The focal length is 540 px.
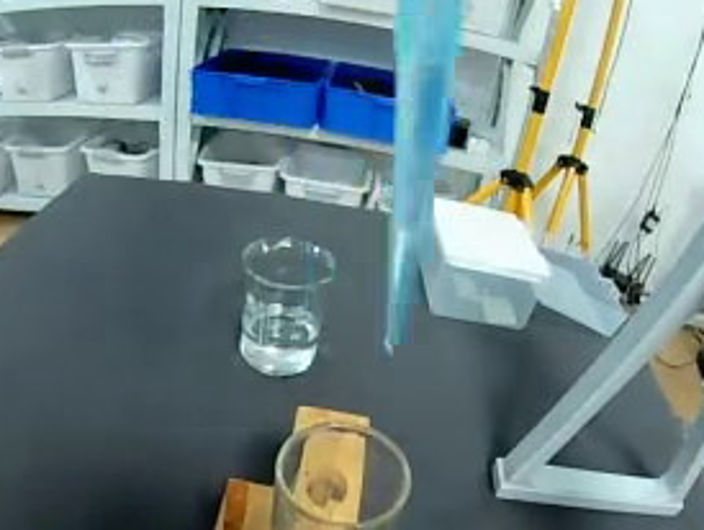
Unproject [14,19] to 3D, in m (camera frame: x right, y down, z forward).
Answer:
(-1.473, -1.228, 1.975)

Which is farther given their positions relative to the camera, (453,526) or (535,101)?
(535,101)

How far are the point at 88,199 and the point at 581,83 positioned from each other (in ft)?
6.777

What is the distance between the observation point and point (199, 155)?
77.90 inches

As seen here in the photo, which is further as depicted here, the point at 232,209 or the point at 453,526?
the point at 232,209

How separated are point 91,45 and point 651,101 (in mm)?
2249

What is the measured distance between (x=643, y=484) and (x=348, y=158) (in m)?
1.846

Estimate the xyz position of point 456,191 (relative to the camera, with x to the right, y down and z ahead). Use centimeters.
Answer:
(43.5, -31.4, 223.6)

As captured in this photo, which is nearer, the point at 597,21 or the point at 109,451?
the point at 109,451

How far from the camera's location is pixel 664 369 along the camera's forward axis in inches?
78.12

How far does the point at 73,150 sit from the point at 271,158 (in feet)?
2.552

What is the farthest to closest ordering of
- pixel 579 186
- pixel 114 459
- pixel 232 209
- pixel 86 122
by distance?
1. pixel 86 122
2. pixel 579 186
3. pixel 232 209
4. pixel 114 459

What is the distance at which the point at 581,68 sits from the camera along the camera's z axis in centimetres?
202.7

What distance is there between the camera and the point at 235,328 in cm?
43.2

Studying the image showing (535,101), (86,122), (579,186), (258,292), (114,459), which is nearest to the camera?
(114,459)

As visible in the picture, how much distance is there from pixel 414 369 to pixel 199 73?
4.836 feet

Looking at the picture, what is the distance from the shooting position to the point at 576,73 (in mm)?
2041

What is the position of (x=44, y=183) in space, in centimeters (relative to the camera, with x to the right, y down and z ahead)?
(-119.5, -37.1, 190.2)

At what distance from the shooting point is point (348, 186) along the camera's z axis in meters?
1.937

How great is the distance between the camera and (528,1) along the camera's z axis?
1.858 m

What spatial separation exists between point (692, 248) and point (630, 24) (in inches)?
88.67

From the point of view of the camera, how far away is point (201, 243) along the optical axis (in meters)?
0.544

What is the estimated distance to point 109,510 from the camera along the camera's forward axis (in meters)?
0.263
